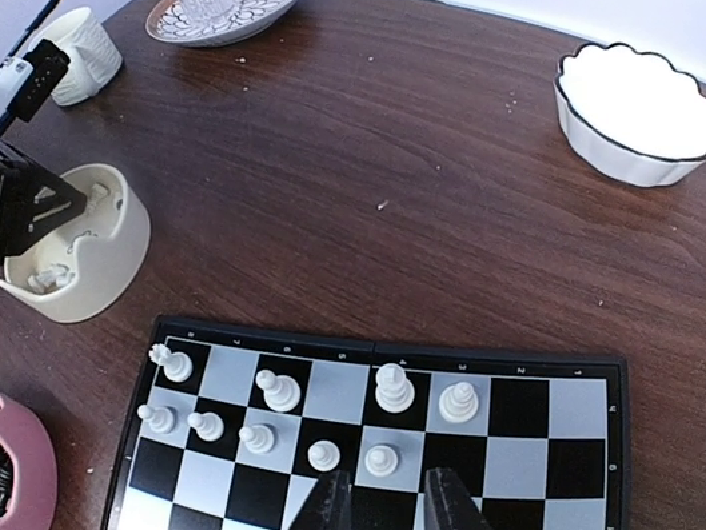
In reality, the cream-white rook at (x=395, y=391) is 18 mm wide.
Of the scalloped white bowl at (x=638, y=119) and the cream-white rook at (x=395, y=391), nearest the camera position is the cream-white rook.
